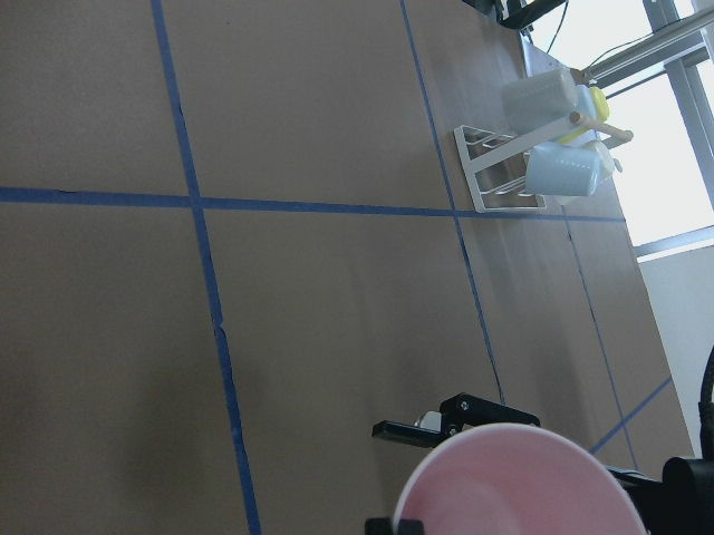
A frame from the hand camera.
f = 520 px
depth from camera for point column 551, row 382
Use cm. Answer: 78.8
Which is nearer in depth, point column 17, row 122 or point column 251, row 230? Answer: point column 17, row 122
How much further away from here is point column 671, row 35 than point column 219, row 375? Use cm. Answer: 81.9
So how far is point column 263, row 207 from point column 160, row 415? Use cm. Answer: 19.9
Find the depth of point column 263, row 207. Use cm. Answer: 47.0
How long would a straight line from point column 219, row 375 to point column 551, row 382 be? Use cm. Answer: 56.7
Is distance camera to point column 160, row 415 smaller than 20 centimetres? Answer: No.
